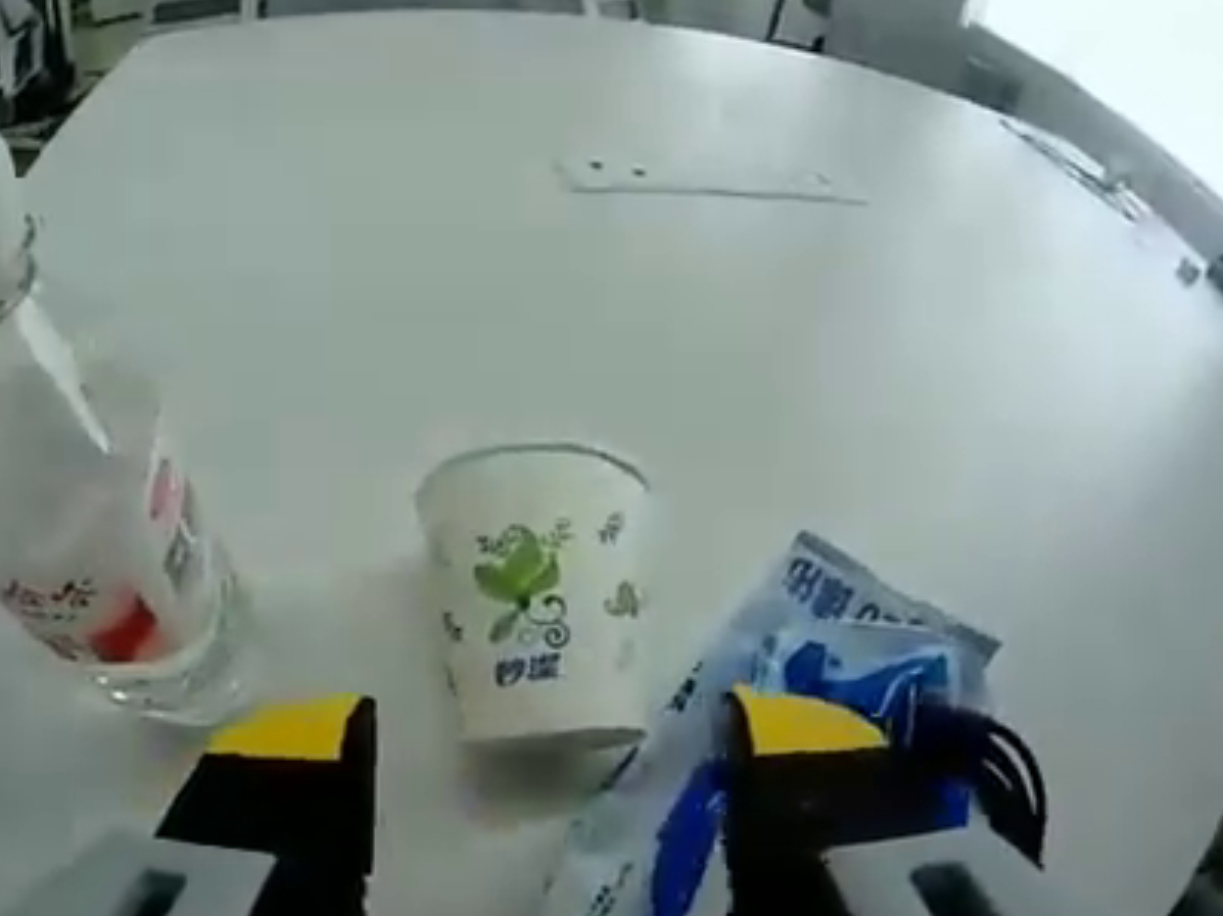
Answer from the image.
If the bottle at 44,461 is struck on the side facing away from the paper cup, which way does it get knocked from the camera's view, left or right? right
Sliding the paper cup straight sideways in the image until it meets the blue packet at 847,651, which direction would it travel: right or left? right
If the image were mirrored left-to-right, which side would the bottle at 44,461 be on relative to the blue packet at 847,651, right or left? right
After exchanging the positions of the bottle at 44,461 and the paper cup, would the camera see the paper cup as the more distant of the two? no
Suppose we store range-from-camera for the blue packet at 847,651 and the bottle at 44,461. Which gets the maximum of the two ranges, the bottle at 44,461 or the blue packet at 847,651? the blue packet
